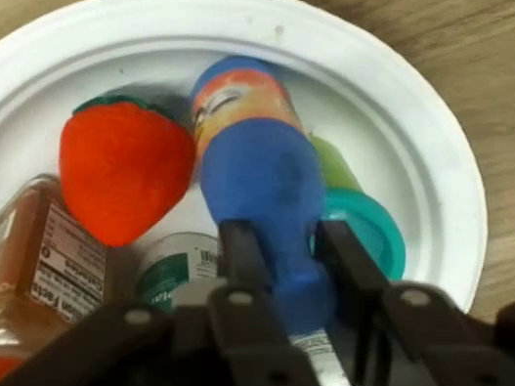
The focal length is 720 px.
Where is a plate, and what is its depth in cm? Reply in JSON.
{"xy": [174, 14], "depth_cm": 21.9}
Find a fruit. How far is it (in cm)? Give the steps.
Position in the image: (125, 170)
Endpoints: (70, 118), (170, 209)
Apparent size = √((170 − 70)² + (209 − 118)²) = 135 px
Actual size ≈ 4.3 cm
Depth = focal length × actual size ÷ apparent size = 720 × 4.3 ÷ 135 = 22.9 cm
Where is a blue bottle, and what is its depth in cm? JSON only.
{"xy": [265, 177], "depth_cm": 17.5}
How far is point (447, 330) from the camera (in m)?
0.12
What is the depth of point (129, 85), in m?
0.25
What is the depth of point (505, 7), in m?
0.24
